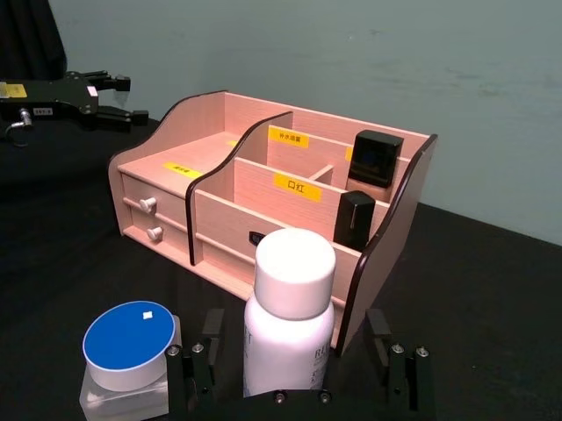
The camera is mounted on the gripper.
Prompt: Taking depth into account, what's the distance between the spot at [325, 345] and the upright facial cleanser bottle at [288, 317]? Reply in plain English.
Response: It's about 2.7 centimeters.

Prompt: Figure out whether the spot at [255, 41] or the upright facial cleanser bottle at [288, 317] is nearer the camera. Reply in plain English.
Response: The upright facial cleanser bottle at [288, 317] is nearer the lens.

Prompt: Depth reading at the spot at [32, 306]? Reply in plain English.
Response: Looks like 29.8 centimeters.

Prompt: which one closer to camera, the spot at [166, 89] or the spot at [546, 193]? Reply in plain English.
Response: That's the spot at [546, 193].

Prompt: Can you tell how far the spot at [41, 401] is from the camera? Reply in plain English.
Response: 23.0 centimeters or so.

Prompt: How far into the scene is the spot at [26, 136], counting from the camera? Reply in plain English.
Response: That's 64.1 centimeters.

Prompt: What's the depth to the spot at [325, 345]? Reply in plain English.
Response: Roughly 16.1 centimeters.

